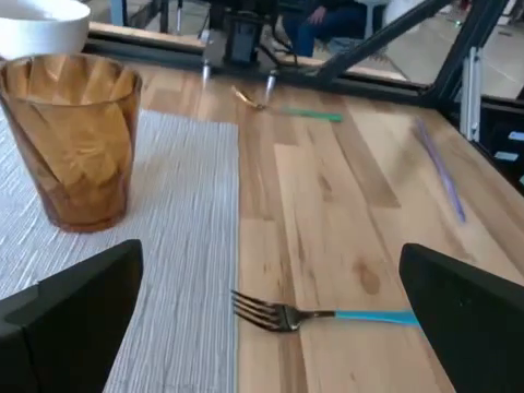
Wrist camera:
Is the fork at (277, 317) at a distance of less than 7 centimetres from the tips of the gripper fingers?
Options: No | Yes
No
How far in the gripper's pointing direction does the blue handle lie beyond the fingertips?
Options: 12.2 centimetres | 19.7 centimetres
12.2 centimetres
How far sideways, vertically and forward or back is the amber cup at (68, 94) from the tool tip?
Options: left by 14.8 centimetres, up by 4.0 centimetres, forward by 18.3 centimetres | right by 14.8 centimetres, down by 4.0 centimetres, forward by 18.3 centimetres | left by 14.8 centimetres, down by 4.0 centimetres, forward by 18.3 centimetres | right by 14.8 centimetres, up by 4.0 centimetres, forward by 18.3 centimetres
left by 14.8 centimetres, up by 4.0 centimetres, forward by 18.3 centimetres
The blue handle — how much sideways and how much up or down to line up?
Options: right by 10.1 centimetres, down by 11.8 centimetres | right by 10.1 centimetres, up by 11.8 centimetres | left by 10.1 centimetres, down by 11.8 centimetres | left by 10.1 centimetres, up by 11.8 centimetres
right by 10.1 centimetres, down by 11.8 centimetres
